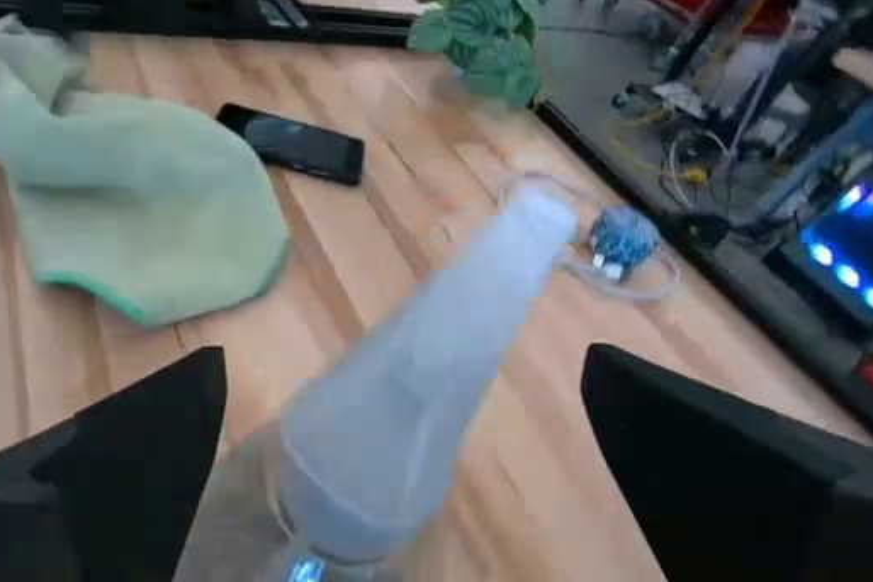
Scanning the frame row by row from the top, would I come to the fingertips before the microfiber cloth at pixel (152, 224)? No.
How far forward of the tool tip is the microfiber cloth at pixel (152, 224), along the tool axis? 31.7 centimeters from the fingertips.
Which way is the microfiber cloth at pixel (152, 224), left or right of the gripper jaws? I'd say left.
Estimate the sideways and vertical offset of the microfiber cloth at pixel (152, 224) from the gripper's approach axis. You'd move 17.5 centimeters to the left and 5.6 centimeters down.
